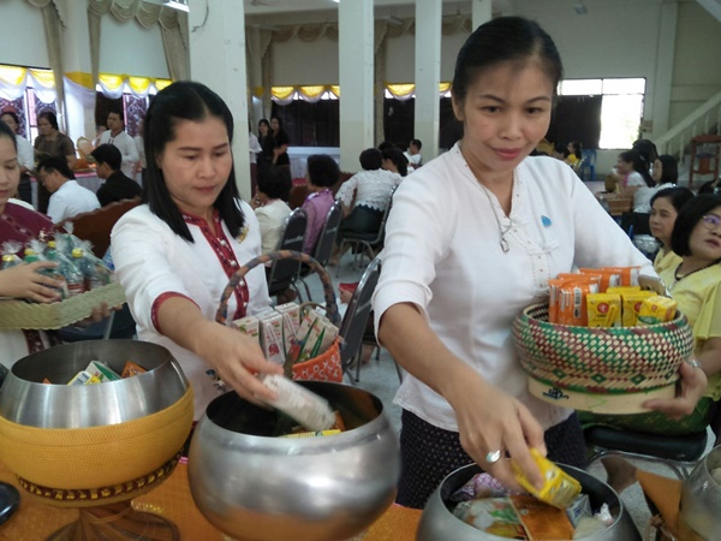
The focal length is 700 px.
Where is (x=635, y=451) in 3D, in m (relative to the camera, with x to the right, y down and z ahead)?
(0.77, 0.51, 1.97)

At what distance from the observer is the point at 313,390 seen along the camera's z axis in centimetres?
86

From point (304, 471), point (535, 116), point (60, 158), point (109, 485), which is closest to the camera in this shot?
point (304, 471)

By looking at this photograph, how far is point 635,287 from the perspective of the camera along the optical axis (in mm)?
1150

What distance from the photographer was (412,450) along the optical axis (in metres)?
1.25

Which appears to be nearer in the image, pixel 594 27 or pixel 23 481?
pixel 23 481

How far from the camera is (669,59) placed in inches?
558

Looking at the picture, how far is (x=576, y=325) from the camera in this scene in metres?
1.08

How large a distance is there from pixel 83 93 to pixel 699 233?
36.9ft

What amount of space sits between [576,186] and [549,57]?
0.29 meters

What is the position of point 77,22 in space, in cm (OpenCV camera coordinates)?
(-464, -407, 1128)

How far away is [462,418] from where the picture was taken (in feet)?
2.29

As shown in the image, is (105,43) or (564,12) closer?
(105,43)

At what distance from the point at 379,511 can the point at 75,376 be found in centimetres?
46

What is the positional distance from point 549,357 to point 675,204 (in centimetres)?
224

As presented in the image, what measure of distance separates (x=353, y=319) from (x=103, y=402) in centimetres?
178

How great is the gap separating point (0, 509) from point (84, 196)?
365 centimetres

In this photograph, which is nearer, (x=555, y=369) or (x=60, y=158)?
(x=555, y=369)

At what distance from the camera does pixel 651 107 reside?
1450 cm

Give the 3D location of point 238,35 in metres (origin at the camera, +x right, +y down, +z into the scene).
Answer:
(-0.87, -1.67, 4.94)

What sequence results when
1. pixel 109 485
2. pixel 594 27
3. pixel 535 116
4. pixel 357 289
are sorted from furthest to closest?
1. pixel 594 27
2. pixel 357 289
3. pixel 535 116
4. pixel 109 485

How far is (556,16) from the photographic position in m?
14.9

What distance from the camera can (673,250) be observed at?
245 cm
